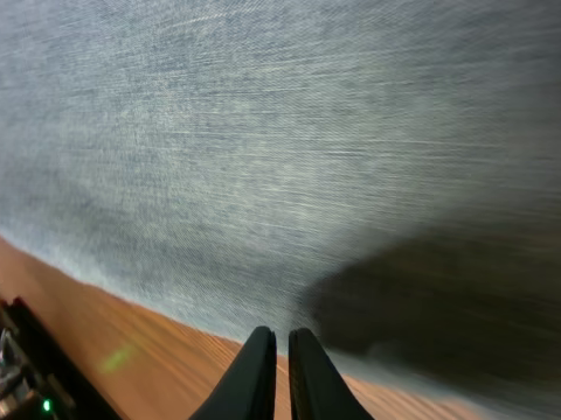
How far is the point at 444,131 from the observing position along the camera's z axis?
0.082 meters

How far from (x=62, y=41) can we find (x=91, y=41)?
2.3 centimetres

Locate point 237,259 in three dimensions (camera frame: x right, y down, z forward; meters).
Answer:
(-0.015, 0.018, 0.135)

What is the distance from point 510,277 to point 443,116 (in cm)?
3.9

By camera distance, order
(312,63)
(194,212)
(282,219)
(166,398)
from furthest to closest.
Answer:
(166,398) → (194,212) → (282,219) → (312,63)

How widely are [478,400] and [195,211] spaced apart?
0.347 feet

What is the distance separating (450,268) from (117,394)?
1.101 feet

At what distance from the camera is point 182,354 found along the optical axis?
0.702 ft

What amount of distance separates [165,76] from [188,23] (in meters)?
0.021

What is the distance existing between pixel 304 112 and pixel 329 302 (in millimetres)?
57

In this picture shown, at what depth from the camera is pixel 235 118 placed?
116 mm

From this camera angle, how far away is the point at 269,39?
100 millimetres

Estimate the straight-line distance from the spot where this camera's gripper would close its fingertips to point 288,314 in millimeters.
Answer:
33

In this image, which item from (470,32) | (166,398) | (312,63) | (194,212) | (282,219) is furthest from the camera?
(166,398)

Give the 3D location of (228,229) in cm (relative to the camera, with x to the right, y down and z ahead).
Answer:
(-1.8, 0.7, 13.3)

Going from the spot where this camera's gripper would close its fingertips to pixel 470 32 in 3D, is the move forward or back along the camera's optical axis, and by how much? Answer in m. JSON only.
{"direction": "back", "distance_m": 0.022}

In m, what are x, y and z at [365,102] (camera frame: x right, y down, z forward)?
(0.020, -0.026, 0.090)

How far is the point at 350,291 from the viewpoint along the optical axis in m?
0.110

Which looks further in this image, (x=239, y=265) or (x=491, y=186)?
(x=239, y=265)

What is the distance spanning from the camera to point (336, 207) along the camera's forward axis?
0.342 feet

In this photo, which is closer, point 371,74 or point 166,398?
point 371,74

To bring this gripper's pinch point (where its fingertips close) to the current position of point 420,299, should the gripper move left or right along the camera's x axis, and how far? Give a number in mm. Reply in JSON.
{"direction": "right", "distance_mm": 36}

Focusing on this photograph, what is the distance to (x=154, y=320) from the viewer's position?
22.0 cm

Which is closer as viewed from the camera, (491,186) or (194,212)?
(491,186)

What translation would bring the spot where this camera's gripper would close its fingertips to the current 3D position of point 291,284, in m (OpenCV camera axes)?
(0.004, -0.011, 0.028)

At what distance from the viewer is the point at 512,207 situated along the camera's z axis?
7.9cm

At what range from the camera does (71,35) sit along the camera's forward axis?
0.154 metres
